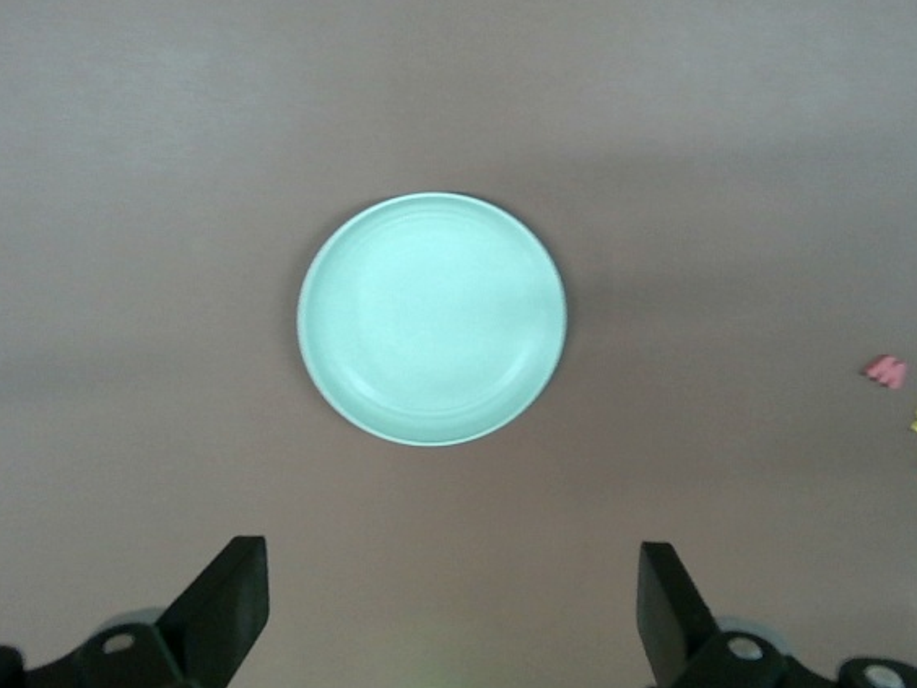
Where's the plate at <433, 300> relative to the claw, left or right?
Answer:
Left
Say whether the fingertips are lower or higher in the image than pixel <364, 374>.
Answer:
Lower
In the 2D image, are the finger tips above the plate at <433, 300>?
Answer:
No
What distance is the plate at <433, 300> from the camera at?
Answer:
49.3 centimetres
